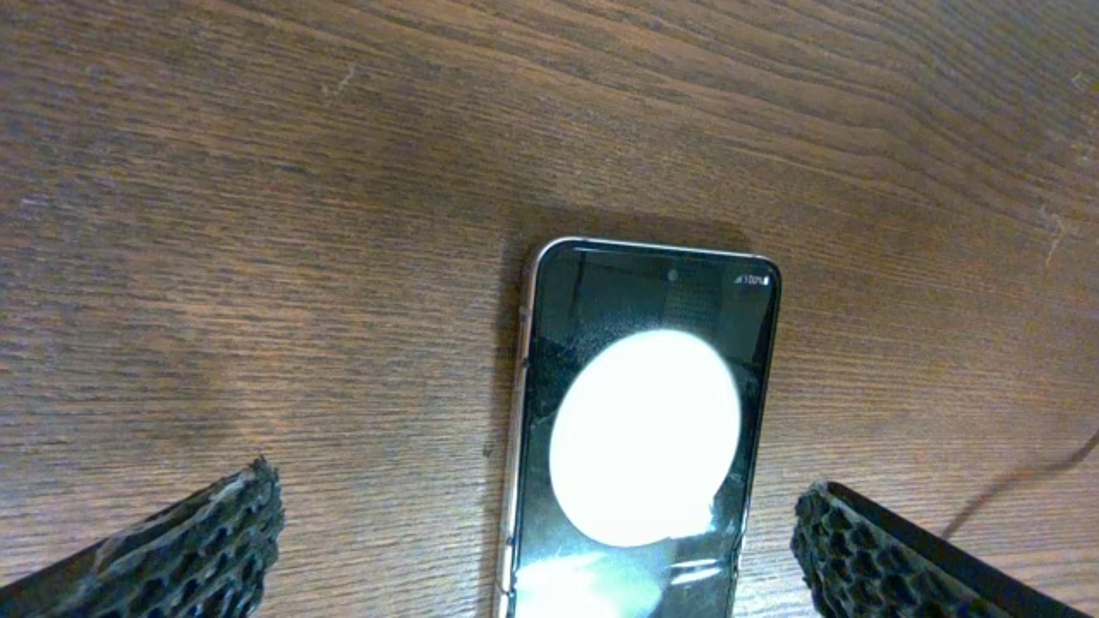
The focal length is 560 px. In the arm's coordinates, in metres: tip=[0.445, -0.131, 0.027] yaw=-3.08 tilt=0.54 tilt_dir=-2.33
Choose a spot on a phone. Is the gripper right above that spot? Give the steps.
Phone: pixel (646, 316)
Spot straight below the gripper: (482, 441)
Error right in the picture ≈ 0.038 m
Error up in the picture ≈ 0.029 m
Picture right, in the arm's axes = (cos(yaw), sin(yaw)) = (cos(-3.08), sin(-3.08)) = (-0.998, -0.062)
Picture up, in the arm's axes = (-sin(yaw), cos(yaw)) = (0.062, -0.998)
Move = error right · picture right + error up · picture up = 0.038 · (-0.998, -0.062) + 0.029 · (0.062, -0.998) = (-0.036, -0.031) m
Goal = tip + move = (0.445, -0.131) + (-0.036, -0.031) = (0.409, -0.162) m
Distance to move = √((-0.036)² + (-0.031)²) = 0.048 m
Lined up (within 0.02 m)? 0.048 ≥ 0.02, so no
